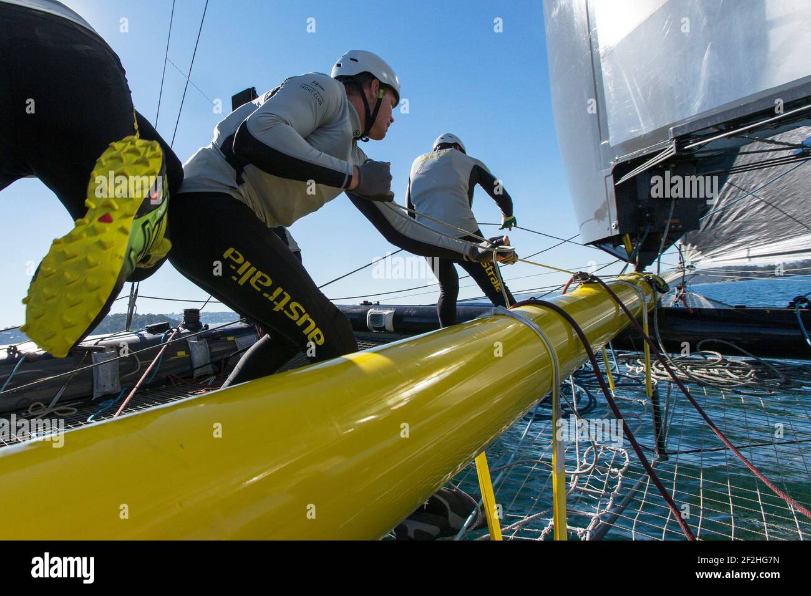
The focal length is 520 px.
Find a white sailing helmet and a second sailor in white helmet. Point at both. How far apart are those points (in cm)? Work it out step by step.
White sailing helmet: at (367, 66), depth ≈ 210.0 cm
Second sailor in white helmet: at (283, 191), depth ≈ 180.4 cm
Offset in the image plane ≈ 63.0 cm
Depth offset = 210.0 − 180.4 = 29.6 cm
Straight-line distance = √(offset in the image plane² + depth offset²) = √(63.0² + 29.6²) = 69.6 cm
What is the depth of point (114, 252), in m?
1.123
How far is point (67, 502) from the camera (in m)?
0.596
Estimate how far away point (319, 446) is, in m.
0.745
